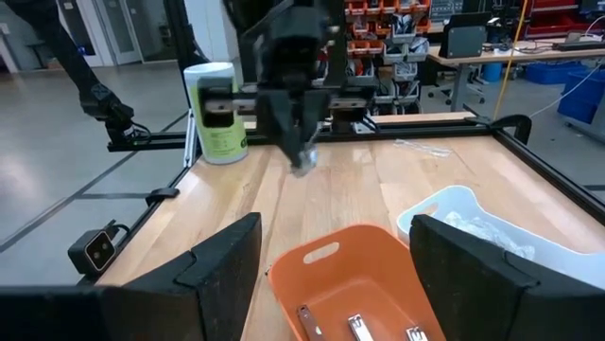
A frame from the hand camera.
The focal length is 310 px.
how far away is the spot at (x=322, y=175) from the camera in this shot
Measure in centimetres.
62.2 centimetres.
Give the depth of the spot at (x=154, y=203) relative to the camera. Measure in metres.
0.574 metres.
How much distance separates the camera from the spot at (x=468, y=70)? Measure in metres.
2.309 metres.
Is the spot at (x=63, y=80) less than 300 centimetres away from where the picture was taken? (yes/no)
No.
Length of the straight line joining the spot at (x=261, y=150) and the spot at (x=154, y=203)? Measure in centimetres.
27.9 centimetres.
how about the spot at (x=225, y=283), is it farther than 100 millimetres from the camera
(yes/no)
No.
